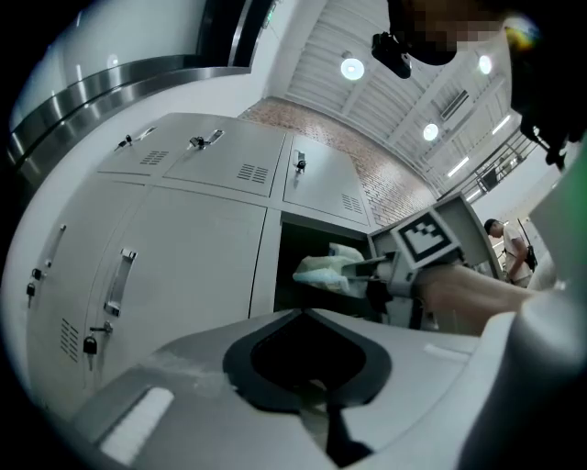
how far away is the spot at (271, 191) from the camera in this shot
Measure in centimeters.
It's 30.7 centimeters away.
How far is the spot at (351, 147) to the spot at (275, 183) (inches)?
86.8 inches
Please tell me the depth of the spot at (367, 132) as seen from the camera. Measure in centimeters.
About 293.9 centimeters.
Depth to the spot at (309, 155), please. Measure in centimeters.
Close to 45.3 centimeters.
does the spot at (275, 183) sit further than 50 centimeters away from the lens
No.
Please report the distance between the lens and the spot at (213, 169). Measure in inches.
11.2 inches, roughly.
